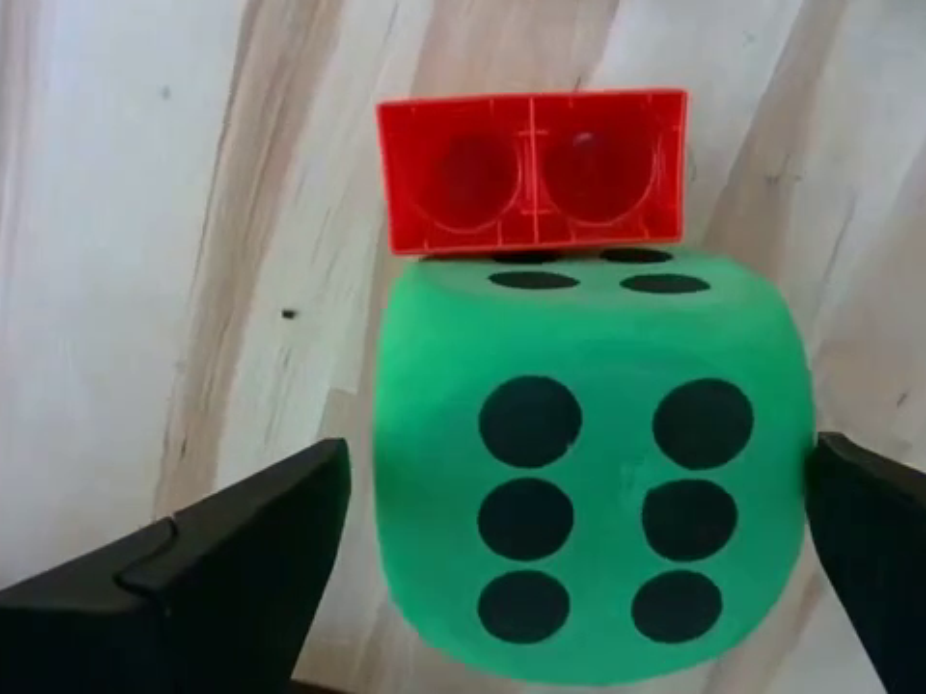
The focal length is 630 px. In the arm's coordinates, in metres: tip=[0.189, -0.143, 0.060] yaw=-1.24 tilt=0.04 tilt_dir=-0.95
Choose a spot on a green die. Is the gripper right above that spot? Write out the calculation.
Green die: pixel (589, 484)
Going straight down, the gripper lands at: (574, 461)
Error right in the picture ≈ 0.002 m
Error up in the picture ≈ 0.002 m
Picture right, in the arm's axes = (cos(yaw), sin(yaw)) = (cos(-1.24), sin(-1.24)) = (0.325, -0.946)
Picture up, in the arm's axes = (-sin(yaw), cos(yaw)) = (0.946, 0.325)
Move = error right × picture right + error up × picture up = 0.002 × (0.325, -0.946) + 0.002 × (0.946, 0.325) = (0.003, -0.001) m
New position = tip + move = (0.189, -0.143) + (0.003, -0.001) = (0.192, -0.144) m
Distance to move = √(0.003² + (-0.001)²) = 0.003 m
Lined up (within 0.02 m)? 0.003 < 0.02, so yes
